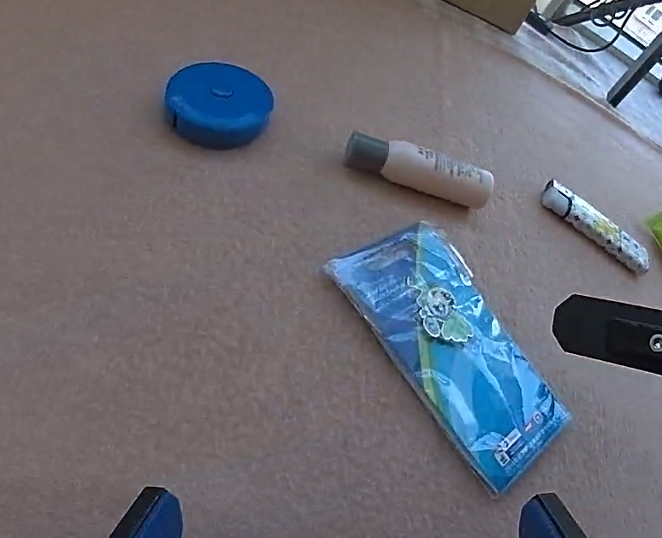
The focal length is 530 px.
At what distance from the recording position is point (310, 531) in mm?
150

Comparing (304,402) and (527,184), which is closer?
(304,402)

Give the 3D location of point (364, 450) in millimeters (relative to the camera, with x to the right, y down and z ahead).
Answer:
(11, 61, 172)

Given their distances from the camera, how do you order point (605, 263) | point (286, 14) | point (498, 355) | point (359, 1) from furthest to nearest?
point (359, 1) → point (286, 14) → point (605, 263) → point (498, 355)

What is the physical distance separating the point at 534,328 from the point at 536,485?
76mm

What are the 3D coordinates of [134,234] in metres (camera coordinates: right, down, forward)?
(-0.073, -0.014, 0.187)

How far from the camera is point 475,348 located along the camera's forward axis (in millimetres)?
205

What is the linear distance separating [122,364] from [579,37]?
1.807 ft

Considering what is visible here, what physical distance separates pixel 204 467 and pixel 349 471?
4.8 cm

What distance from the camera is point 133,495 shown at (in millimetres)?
138

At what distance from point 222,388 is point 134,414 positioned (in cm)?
3.1

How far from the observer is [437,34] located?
1.196ft

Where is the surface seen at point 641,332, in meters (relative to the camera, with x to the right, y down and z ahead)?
(0.090, 0.016, 0.134)

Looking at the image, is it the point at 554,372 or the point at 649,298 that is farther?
the point at 649,298

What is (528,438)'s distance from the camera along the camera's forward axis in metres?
0.19

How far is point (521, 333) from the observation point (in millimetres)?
227

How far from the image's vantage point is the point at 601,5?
451 mm

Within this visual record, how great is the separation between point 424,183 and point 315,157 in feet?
0.17

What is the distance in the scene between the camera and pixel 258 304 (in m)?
0.19

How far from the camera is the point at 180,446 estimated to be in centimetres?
15.2

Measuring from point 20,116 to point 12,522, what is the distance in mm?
168

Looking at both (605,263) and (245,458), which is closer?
(245,458)

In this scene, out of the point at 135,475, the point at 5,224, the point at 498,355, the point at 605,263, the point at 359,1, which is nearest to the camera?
the point at 135,475
